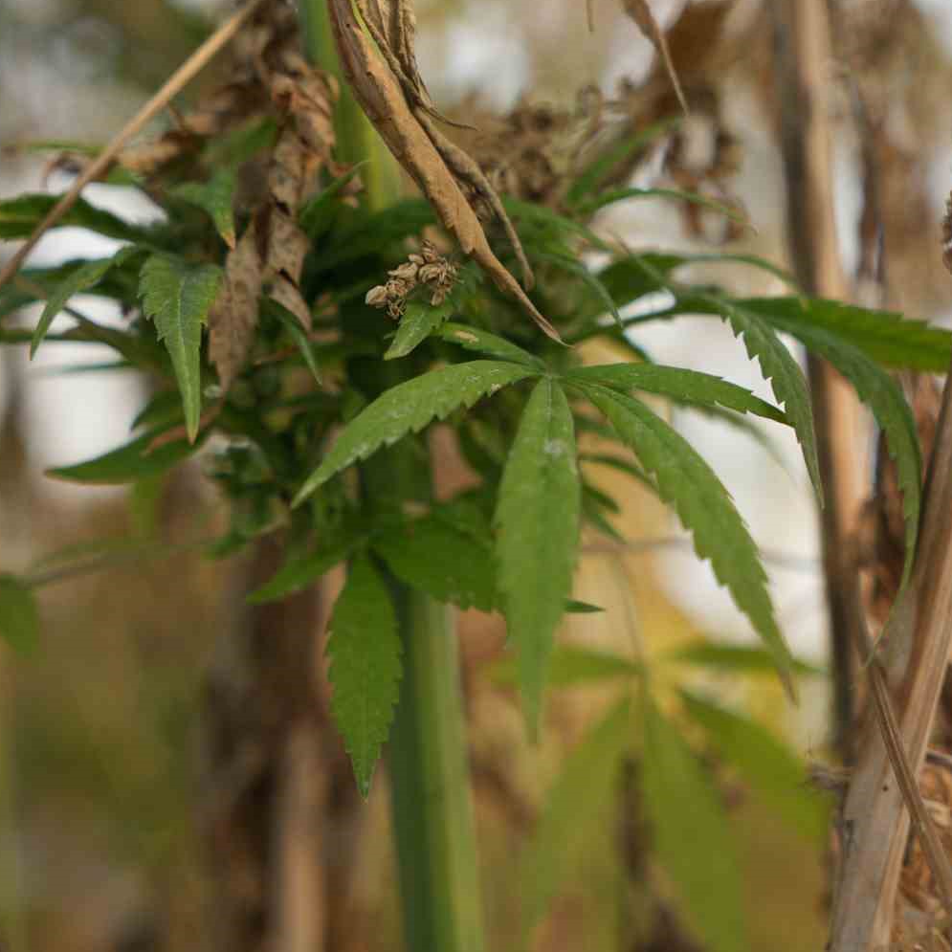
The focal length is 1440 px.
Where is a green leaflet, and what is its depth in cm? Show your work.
Position in the image: (537, 534)
Edges: (531, 733), (546, 378)
Apparent size = √((546 - 531)² + (733 - 378)²) = 355 px
Actual size ≈ 5.7 cm
Distance from the camera = focal length · actual size / apparent size = 1440 · 5.7 / 355 = 23.1 cm
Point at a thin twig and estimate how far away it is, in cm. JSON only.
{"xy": [92, 176], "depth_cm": 31.5}
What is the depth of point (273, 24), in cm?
36.3
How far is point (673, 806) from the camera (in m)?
0.421
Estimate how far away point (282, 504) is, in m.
0.337
